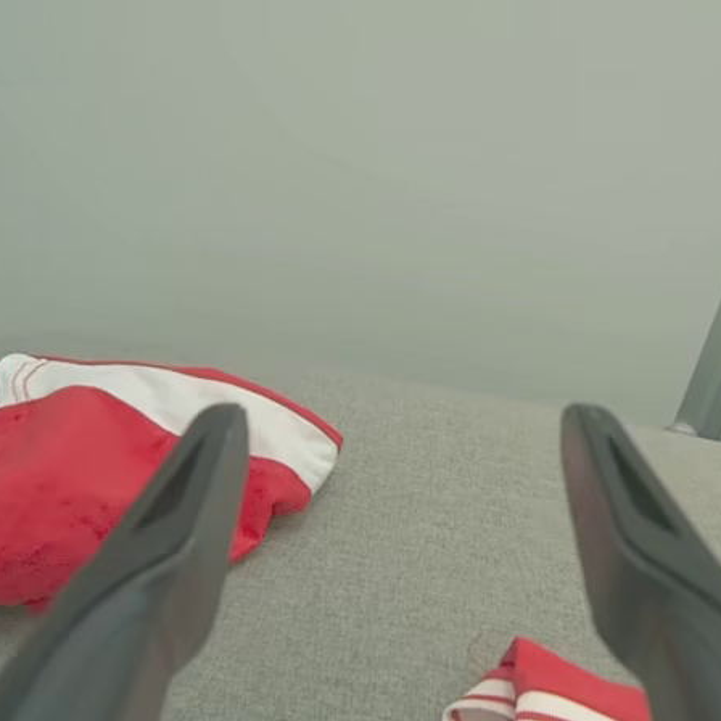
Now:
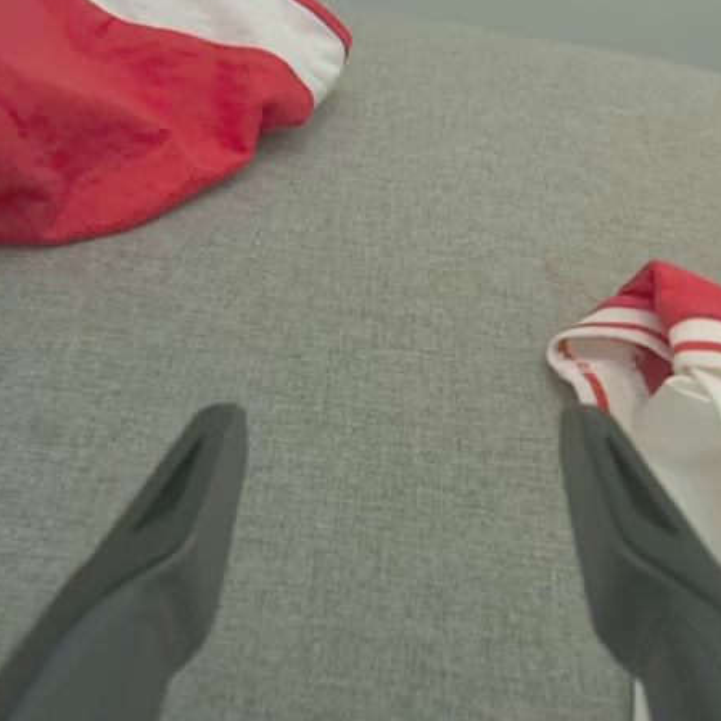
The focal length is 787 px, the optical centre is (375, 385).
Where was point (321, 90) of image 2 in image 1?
[317, 483]
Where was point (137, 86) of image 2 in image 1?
hidden
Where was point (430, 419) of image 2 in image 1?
out of view
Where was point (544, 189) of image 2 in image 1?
[485, 564]
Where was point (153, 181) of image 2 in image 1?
hidden
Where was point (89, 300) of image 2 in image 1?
hidden
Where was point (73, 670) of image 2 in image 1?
on the gripper
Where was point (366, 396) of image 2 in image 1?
out of view
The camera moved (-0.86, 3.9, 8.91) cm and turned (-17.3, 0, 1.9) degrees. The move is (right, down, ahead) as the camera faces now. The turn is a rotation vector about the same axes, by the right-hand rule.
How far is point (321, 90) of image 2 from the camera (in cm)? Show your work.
Match in image 1: (317, 483)
Lens distortion: small
Without the rotation = (317, 483) rotated by (17.3, 0, -1.9) degrees = (316, 245)
Parallax in y = 245 - 90 = 155 px
Pixels from centre = 245 - 385 = -140 px
Depth = (focal length · move down - pixels from centre · move ahead) / parallax = (787 · 3.9 - (-140) · 8.91) / 155 = (3069.3 - (-1247.4)) / 155 = 4316.7 / 155 = 27.8 cm
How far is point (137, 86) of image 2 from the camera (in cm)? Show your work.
Match in image 1: hidden, so can't triangulate
Depth ≈ 24.9 cm
